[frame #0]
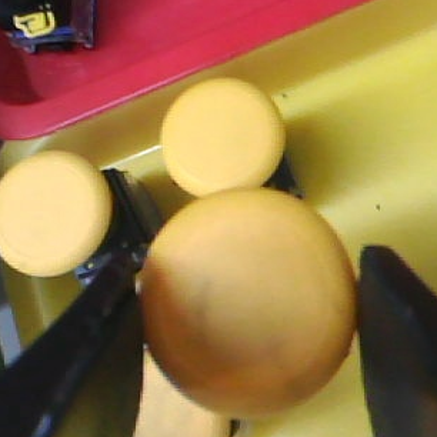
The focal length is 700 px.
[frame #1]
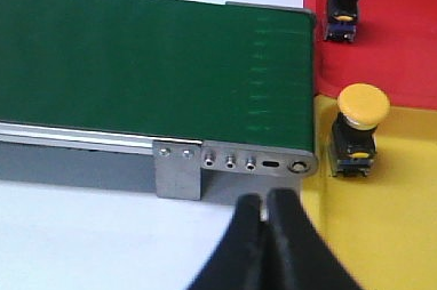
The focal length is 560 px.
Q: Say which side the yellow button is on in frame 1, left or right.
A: right
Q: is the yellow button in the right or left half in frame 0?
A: left
